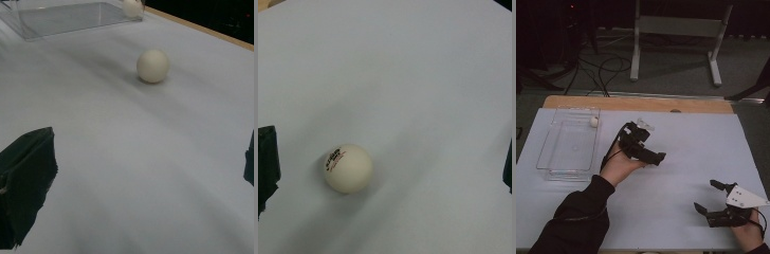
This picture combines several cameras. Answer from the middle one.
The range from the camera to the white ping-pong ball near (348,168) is seventeen centimetres.
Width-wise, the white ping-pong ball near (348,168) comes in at four centimetres.
